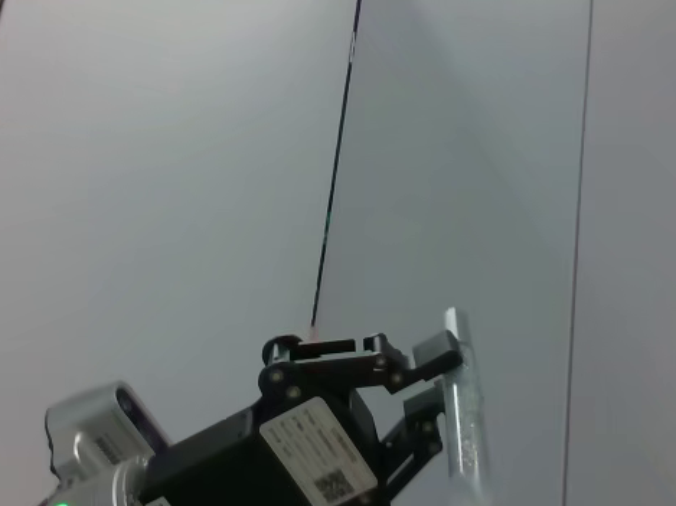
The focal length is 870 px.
(1) the camera and the spot at pixel (529,402) more than 110 centimeters apart?
Solution: nope
(2) the camera and the spot at pixel (215,100) more than 50 centimeters apart?
Solution: yep
(3) the camera and the spot at pixel (567,427) more than 140 centimeters apart?
Solution: nope
(4) the camera and the spot at pixel (551,254) more than 120 centimeters apart?
Solution: nope
(5) the camera and the spot at pixel (649,450) more than 30 centimeters apart?
Solution: yep
(6) the camera and the spot at pixel (274,199) more than 60 centimeters apart?
Solution: yep
